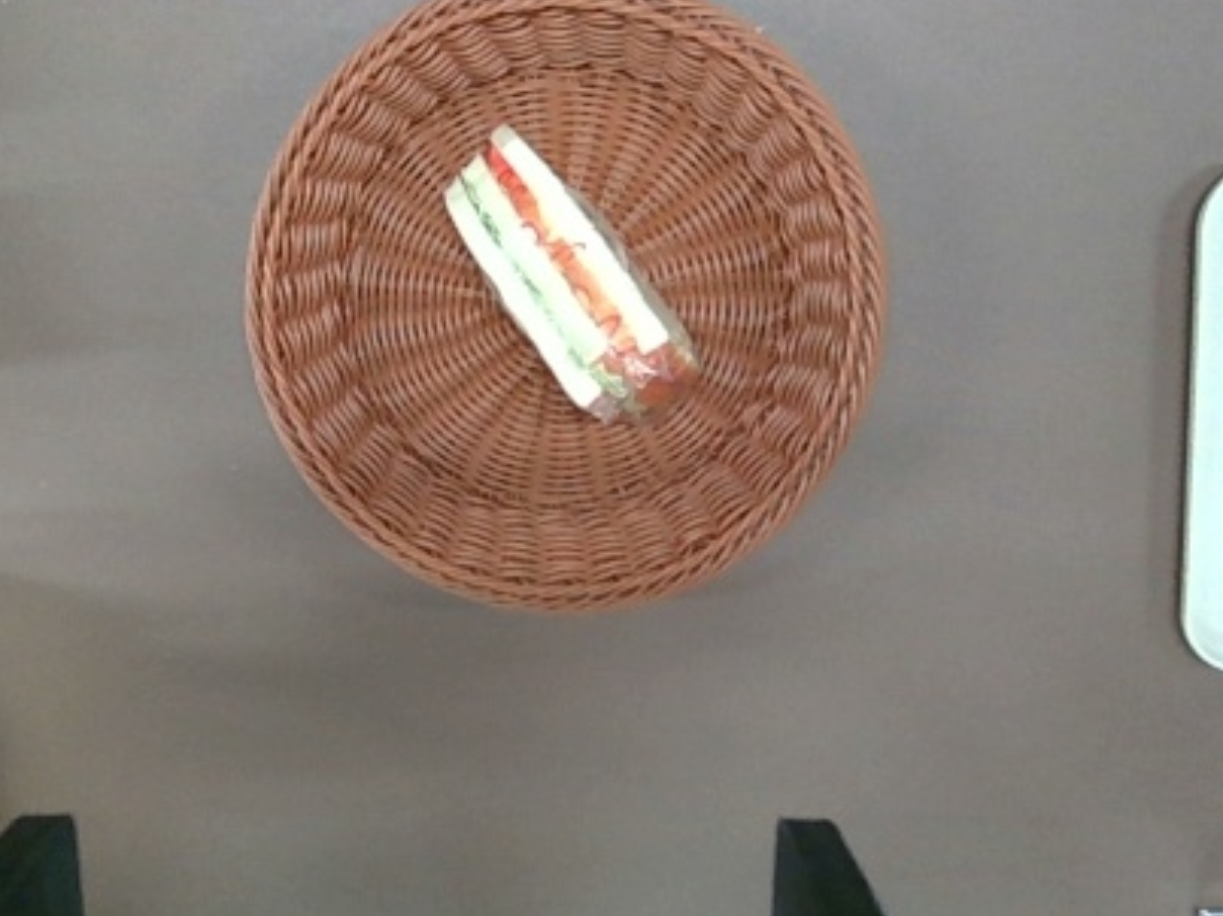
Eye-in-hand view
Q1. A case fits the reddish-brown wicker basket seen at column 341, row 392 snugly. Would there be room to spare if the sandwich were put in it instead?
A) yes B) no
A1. A)

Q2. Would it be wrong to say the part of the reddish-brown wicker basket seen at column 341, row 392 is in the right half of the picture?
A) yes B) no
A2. A)

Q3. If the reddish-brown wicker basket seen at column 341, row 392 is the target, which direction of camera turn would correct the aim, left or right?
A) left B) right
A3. A)

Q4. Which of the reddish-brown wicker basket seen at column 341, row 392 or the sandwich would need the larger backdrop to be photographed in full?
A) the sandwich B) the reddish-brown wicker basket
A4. B)

